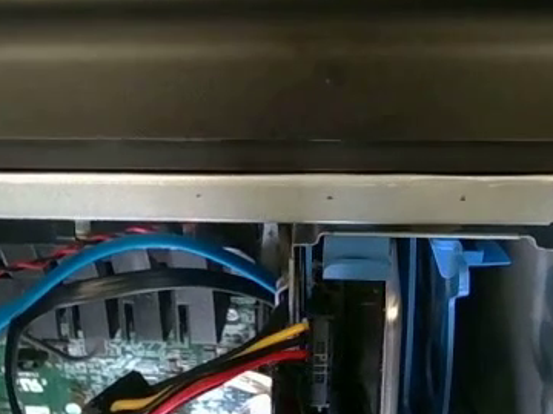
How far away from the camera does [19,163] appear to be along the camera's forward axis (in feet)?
0.429

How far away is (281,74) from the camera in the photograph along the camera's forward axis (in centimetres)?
12.1

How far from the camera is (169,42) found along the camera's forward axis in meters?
0.122

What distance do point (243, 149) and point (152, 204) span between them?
0.078 feet

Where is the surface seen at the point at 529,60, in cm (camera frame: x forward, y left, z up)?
(11.7, -5.0, 2.9)

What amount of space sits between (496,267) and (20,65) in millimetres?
146

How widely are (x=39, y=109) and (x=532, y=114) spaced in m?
0.101

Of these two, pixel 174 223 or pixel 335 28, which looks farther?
pixel 174 223

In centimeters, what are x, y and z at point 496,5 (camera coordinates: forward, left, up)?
(11.9, -4.4, 4.1)

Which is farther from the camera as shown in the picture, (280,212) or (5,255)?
(5,255)

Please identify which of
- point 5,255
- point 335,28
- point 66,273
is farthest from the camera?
point 5,255

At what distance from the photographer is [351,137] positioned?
0.123m

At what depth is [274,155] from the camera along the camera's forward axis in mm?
127

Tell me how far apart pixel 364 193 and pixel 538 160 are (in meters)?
0.036

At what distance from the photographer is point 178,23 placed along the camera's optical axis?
12.2cm

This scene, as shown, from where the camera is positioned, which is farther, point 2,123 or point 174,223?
point 174,223

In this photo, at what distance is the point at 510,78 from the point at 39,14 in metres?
0.099

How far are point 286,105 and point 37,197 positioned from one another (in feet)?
0.193

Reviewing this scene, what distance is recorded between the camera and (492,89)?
4.69 inches

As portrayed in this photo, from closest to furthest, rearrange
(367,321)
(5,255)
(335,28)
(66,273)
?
(335,28) < (367,321) < (66,273) < (5,255)

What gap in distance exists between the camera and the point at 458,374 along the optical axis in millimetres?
197

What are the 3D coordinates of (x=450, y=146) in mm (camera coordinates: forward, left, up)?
(124, -36, 13)

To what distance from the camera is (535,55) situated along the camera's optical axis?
11.7 centimetres
